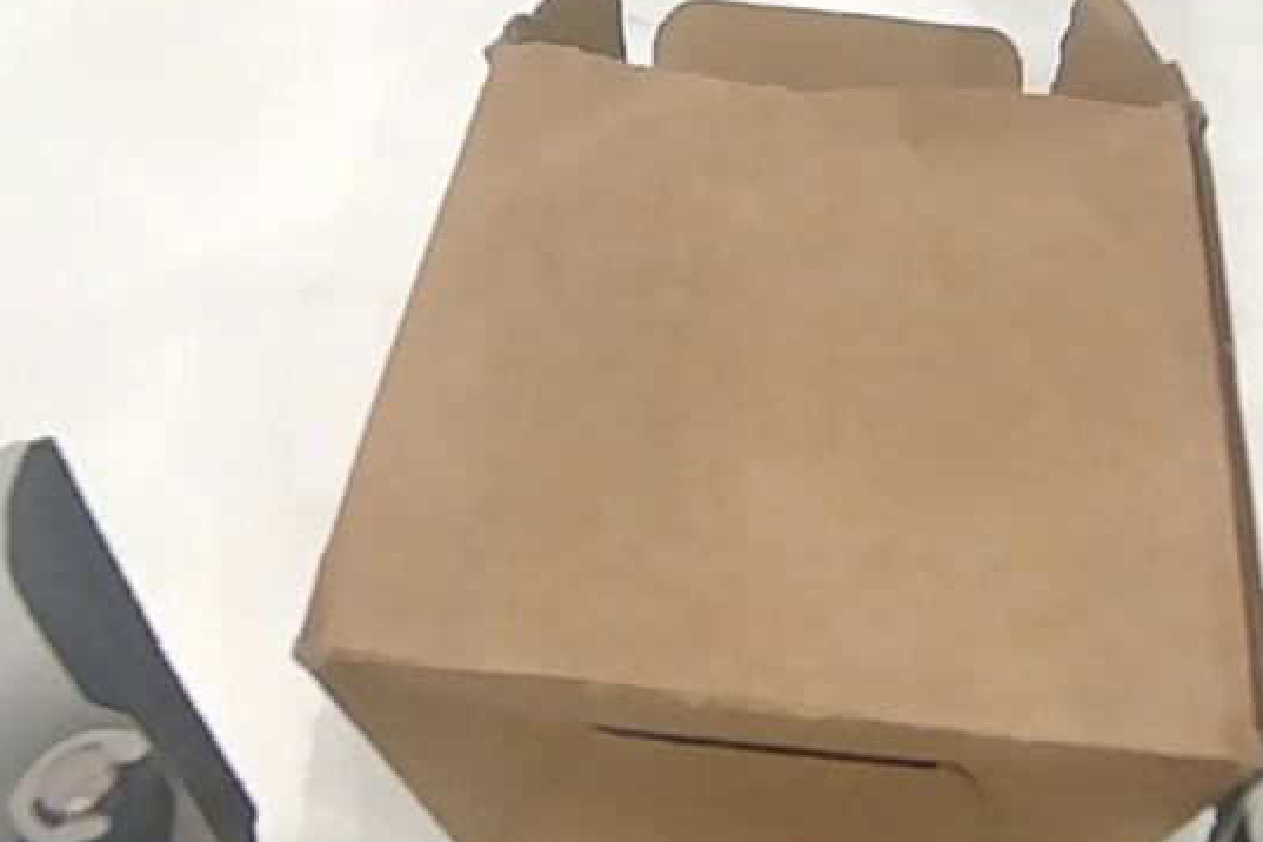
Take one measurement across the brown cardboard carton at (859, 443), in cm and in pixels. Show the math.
True size ≈ 8.0 cm
Edges: (371, 412), (1246, 469)
Size in the image = sqrt((1246 - 371)^2 + (469 - 412)^2) = 877 px
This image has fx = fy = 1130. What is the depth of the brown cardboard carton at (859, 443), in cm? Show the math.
Distance from the camera = focal length * true size / size in the image = 1130 * 8.0 / 877 = 10.3 cm
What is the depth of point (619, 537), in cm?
9.8
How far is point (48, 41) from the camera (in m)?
0.26
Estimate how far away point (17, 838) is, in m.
0.07
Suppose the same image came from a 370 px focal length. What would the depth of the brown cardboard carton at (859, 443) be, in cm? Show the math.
Distance from the camera = focal length * true size / size in the image = 370 * 8.0 / 877 = 3.4 cm
